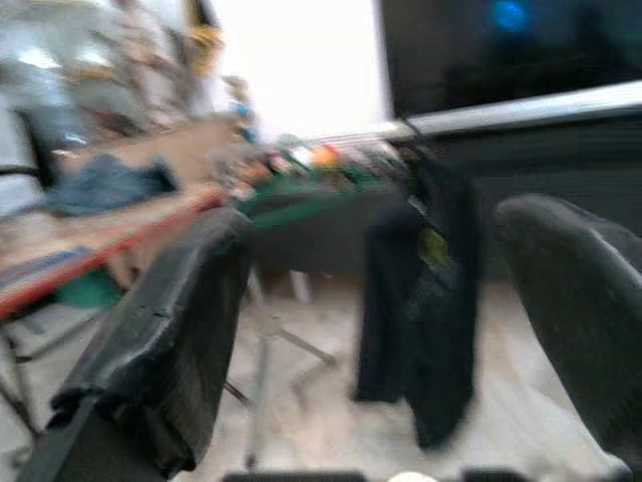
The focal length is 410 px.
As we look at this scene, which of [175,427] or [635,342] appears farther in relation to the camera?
[175,427]

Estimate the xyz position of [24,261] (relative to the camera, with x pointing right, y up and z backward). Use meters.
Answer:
(-0.647, -0.052, -0.872)

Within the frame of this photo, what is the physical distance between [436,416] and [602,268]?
900mm

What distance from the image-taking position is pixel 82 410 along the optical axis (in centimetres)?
6.6

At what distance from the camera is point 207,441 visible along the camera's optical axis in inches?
3.80

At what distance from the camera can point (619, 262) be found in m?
0.066

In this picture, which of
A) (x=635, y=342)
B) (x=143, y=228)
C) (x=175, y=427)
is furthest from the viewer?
(x=143, y=228)

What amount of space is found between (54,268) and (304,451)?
0.742 metres

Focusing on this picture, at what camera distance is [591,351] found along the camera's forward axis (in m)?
0.072

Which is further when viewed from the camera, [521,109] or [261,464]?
[261,464]

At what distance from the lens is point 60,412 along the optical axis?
0.068 meters

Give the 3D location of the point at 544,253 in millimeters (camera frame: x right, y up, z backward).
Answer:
(47, -3, -84)

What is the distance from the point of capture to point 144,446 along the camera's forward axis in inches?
3.20

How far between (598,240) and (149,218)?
0.972 m

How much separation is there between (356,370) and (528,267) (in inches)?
27.72

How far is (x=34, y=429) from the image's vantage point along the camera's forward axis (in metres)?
1.043

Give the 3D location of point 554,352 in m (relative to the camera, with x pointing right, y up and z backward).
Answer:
(0.049, -0.024, -0.084)

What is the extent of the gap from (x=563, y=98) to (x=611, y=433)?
2.998 feet

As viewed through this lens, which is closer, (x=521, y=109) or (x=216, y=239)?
(x=216, y=239)

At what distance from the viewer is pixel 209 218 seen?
9.3 cm

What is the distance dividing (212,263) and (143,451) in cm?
4.2

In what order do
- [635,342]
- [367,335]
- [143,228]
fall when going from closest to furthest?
[635,342]
[367,335]
[143,228]

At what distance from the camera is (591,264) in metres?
0.069
